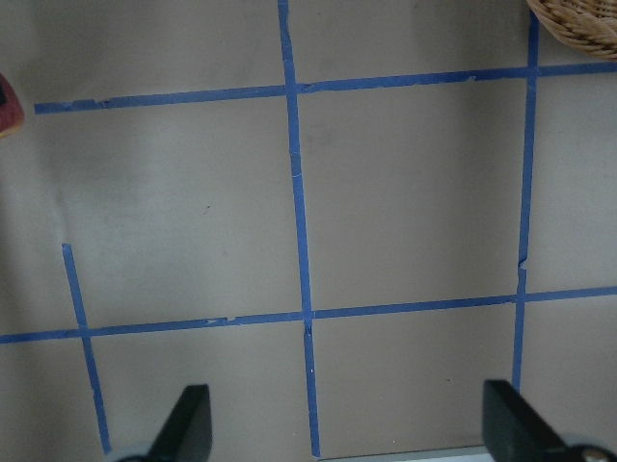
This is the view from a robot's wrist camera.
Question: What's the depth to pixel 55,43?
a. 658 mm
b. 1033 mm
c. 419 mm
d. 267 mm
Answer: c.

Question: closest to cam between pixel 121,115 and pixel 189,351?
a. pixel 121,115
b. pixel 189,351
Answer: a.

Question: Pixel 429,319 closer than 1000 mm to the lens?
a. No
b. Yes
Answer: b.

Question: I'd like the distance from the camera to pixel 101,127.
a. 866 mm
b. 439 mm
c. 222 mm
d. 113 mm
Answer: b.

Question: What's the distance to pixel 548,183 from the camera position?
a. 925 mm
b. 467 mm
c. 236 mm
d. 119 mm
Answer: b.

Question: Work out how far pixel 68,37 is from the camera's viewpoint.
a. 692 mm
b. 418 mm
c. 152 mm
d. 252 mm
Answer: b.

